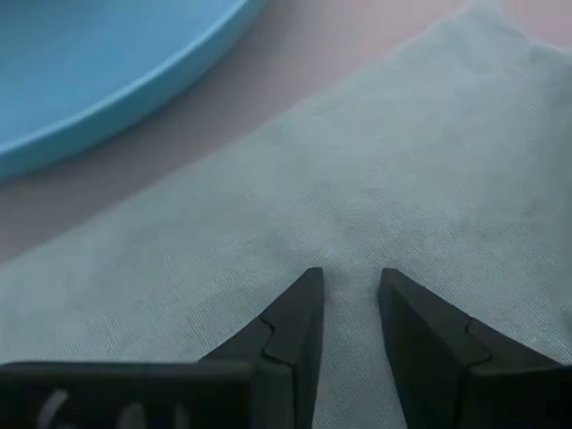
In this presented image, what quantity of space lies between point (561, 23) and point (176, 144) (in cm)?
14.4

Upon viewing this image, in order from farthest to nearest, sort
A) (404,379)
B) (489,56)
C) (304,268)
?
(489,56) → (304,268) → (404,379)

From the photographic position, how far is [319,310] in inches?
3.35

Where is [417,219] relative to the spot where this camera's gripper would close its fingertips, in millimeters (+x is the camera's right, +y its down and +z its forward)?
(20, -18, 3)

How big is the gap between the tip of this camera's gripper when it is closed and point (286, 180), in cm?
3.5

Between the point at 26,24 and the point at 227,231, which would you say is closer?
the point at 227,231

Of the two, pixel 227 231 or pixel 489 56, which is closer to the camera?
pixel 227 231

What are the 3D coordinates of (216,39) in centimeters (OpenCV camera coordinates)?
(-1.9, -4.9, 10.9)

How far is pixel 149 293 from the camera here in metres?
0.105

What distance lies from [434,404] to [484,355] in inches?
0.62

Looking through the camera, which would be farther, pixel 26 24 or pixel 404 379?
pixel 26 24

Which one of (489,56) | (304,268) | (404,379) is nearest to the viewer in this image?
(404,379)

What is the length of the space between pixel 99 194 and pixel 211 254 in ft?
0.130

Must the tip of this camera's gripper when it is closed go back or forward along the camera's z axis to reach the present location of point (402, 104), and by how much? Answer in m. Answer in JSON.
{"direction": "forward", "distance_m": 0.020}

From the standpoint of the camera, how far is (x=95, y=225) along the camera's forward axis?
0.372 ft

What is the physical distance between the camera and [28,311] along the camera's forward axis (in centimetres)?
10.5

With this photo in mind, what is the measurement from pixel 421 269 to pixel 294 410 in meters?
0.061

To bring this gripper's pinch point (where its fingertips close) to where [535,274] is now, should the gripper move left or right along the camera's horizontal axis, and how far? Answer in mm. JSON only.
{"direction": "right", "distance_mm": 52}

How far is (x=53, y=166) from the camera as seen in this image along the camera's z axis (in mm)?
123

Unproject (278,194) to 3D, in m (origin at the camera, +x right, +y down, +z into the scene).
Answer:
(-0.002, -0.006, 0.113)

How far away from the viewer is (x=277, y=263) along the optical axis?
0.106 meters

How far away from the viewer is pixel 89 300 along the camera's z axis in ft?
0.345

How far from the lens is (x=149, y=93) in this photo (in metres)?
0.104

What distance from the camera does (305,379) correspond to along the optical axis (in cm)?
6.9

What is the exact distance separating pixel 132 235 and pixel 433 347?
0.084 m

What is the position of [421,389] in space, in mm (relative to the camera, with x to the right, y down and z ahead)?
(26, 34, 73)
